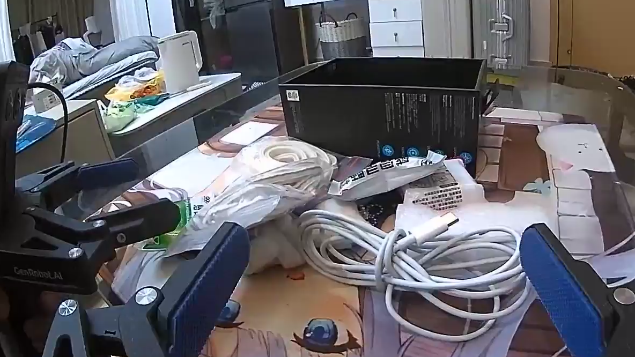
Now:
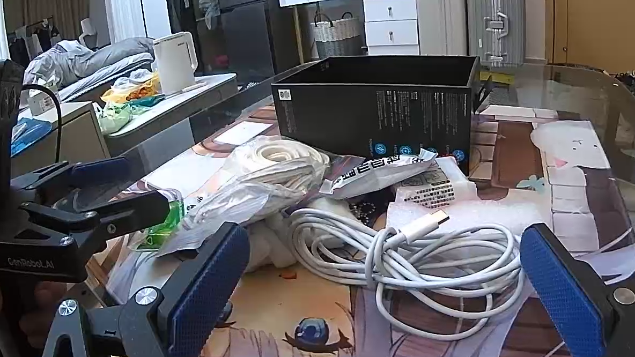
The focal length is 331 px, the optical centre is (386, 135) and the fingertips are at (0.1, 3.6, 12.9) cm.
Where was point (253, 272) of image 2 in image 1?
[261, 272]
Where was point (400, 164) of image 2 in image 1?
[409, 166]
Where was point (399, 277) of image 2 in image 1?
[409, 279]
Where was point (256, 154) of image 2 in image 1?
[264, 155]
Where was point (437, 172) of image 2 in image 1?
[445, 174]
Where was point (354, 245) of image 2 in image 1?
[363, 246]
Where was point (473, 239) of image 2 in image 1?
[481, 241]
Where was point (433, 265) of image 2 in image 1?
[442, 267]
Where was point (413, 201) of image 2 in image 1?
[421, 203]
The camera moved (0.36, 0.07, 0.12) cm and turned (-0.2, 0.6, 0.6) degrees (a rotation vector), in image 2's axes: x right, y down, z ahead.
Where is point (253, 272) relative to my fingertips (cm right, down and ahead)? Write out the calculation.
Same point in image 1: (261, 272)
Lens distortion: too large to triangulate
Depth ≈ 17.6 cm
Right of the camera ≈ -8.0 cm
Down from the camera ≈ 8.3 cm
From the fingertips = (right, down, depth) - fingertips = (-8.0, 8.3, 17.6) - (0.1, 3.6, 12.9) = (-8.1, 4.7, 4.7) cm
If I closed now, would that point be between the fingertips? no
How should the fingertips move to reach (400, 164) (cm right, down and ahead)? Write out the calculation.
Same point in image 1: (409, 166)
Lens distortion: small
With the camera's turn undone = (409, 166) rotated by (0.2, -0.6, -0.6) degrees = (406, 165)
Parallax in x = 406 - 400 = 6 px, too small to triangulate
Depth ≈ 20.4 cm
Right of the camera = (x - centre x) · depth / focal length = (400 - 386) · 20.4 / 331 = 0.9 cm
Down from the camera = (y - centre y) · depth / focal length = (164 - 135) · 20.4 / 331 = 1.8 cm
From the fingertips = (right, down, depth) - fingertips = (0.9, 1.8, 20.4) - (0.1, 3.6, 12.9) = (0.8, -1.8, 7.5) cm
If I closed now, would that point be between the fingertips? no
